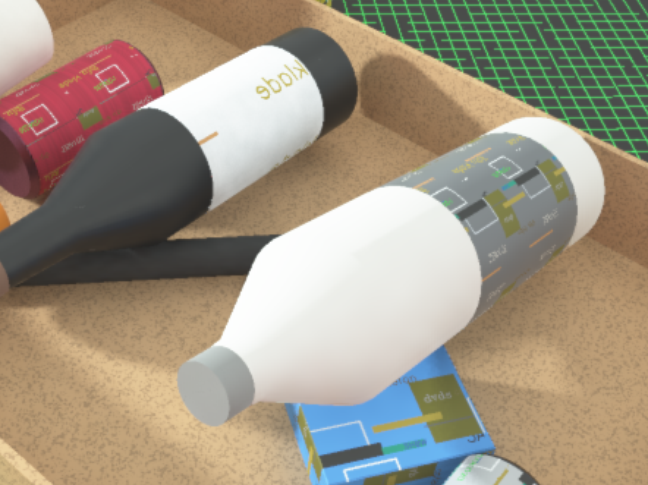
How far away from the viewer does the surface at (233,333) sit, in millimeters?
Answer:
403
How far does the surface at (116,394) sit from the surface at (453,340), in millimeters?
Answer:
205
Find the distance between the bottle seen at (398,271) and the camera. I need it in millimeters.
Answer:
427
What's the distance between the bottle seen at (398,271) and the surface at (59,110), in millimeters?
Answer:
288
